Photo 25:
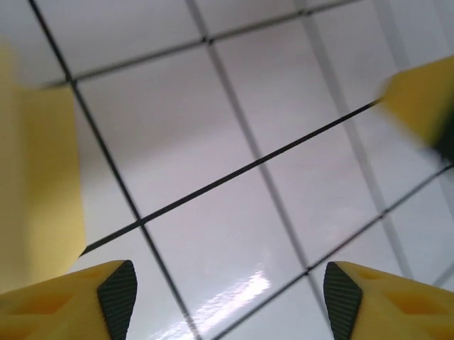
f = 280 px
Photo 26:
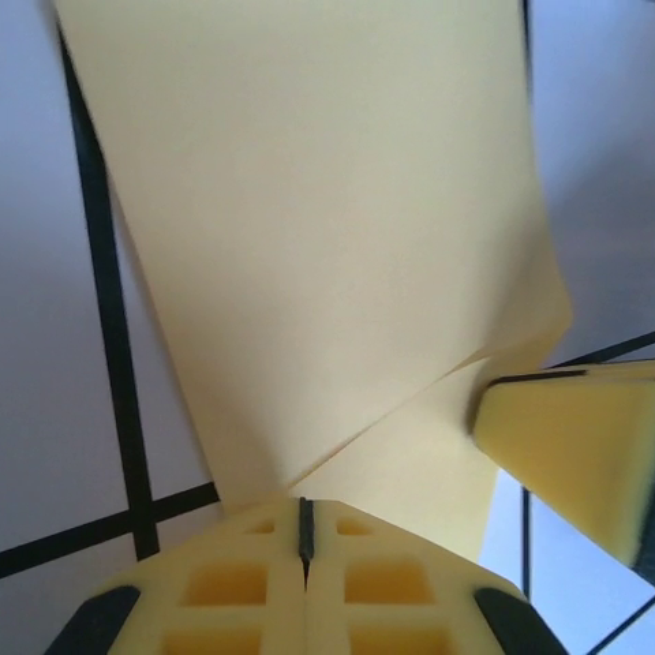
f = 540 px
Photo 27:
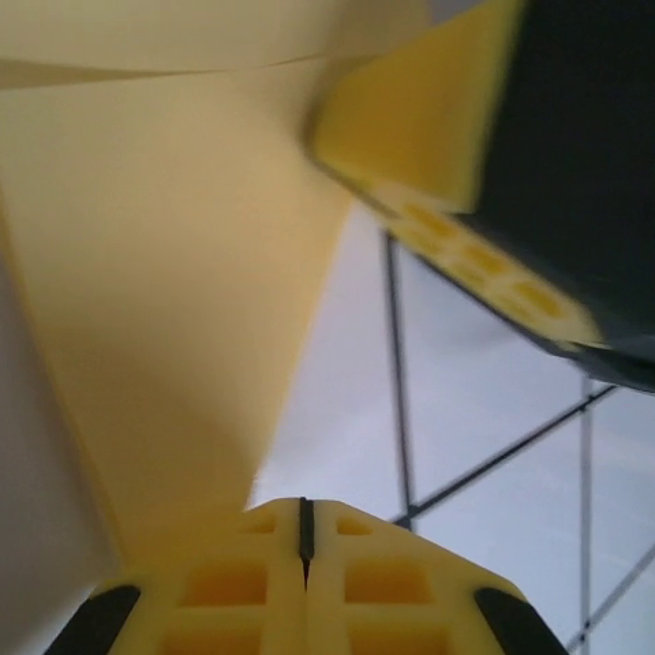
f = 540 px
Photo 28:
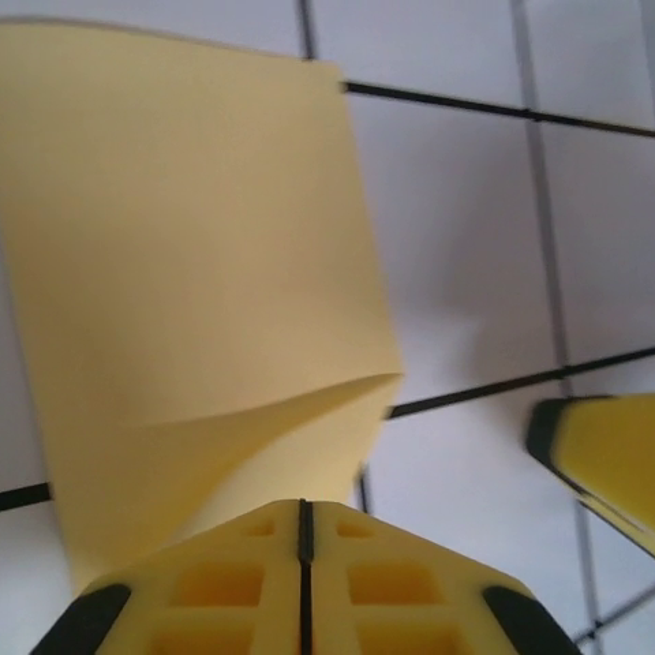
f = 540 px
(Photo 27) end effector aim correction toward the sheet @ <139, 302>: Left: 0.028 m; up: 0.036 m.
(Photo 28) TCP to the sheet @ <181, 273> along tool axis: 0.057 m.
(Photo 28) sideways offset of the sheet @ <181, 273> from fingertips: Left: 0.031 m.
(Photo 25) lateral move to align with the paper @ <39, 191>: Left: 0.113 m.
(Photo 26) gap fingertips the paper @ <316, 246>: 0.050 m.
